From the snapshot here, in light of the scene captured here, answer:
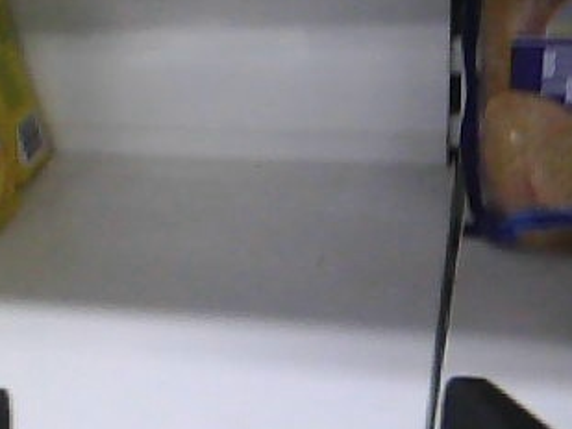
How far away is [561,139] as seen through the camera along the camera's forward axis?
42.9cm

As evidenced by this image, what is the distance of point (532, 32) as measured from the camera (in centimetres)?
42.1

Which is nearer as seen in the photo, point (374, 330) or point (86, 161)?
point (374, 330)

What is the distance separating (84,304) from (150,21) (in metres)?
0.188

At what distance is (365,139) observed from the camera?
1.846ft

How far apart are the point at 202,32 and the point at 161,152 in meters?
0.092

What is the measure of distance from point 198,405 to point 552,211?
0.191m

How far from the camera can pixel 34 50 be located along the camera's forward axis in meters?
0.575

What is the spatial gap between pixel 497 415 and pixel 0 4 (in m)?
0.494

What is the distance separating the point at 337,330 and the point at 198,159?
0.670 ft

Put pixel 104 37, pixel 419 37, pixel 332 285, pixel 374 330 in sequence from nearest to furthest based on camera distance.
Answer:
pixel 374 330 → pixel 332 285 → pixel 419 37 → pixel 104 37

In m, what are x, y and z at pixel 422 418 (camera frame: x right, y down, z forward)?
(0.055, 0.082, 0.372)

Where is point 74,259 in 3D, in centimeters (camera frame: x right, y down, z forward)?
(-11.6, 2.5, 49.5)

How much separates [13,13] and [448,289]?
31.7 cm

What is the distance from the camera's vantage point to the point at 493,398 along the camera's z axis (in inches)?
4.42

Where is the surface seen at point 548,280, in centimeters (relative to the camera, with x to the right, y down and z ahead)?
(12.4, 3.1, 44.5)

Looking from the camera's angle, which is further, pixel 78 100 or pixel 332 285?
pixel 78 100

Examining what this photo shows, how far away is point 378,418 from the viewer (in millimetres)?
373

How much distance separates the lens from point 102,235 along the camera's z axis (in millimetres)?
517

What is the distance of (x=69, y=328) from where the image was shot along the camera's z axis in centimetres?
44.1

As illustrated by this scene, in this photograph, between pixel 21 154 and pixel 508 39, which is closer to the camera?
pixel 508 39

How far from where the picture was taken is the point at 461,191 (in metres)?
0.528

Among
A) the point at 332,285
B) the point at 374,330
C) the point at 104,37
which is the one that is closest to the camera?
the point at 374,330
